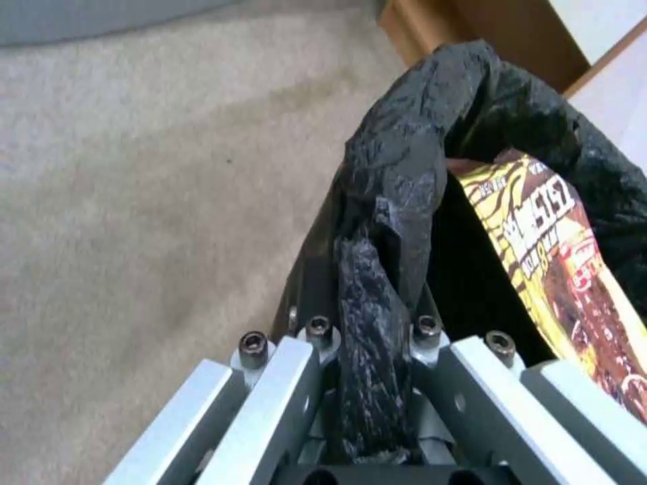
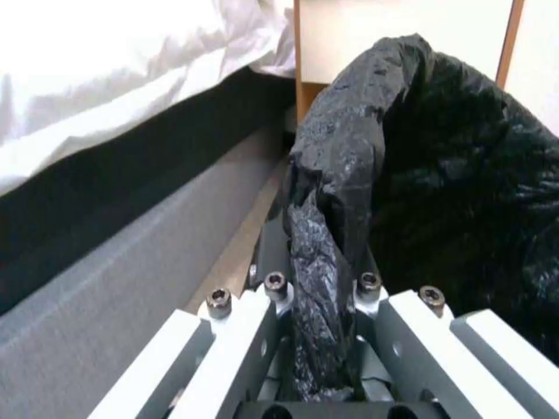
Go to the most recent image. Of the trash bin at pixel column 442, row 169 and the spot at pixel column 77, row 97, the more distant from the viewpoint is the spot at pixel column 77, row 97.
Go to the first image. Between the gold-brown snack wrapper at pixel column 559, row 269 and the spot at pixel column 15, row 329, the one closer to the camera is the gold-brown snack wrapper at pixel column 559, row 269.
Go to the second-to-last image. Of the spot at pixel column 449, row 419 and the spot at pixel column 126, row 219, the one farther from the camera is the spot at pixel column 126, row 219.
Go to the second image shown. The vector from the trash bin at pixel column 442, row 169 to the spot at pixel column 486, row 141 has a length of 2.9 cm.
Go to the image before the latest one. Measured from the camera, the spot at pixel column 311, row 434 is 9.1 cm away.
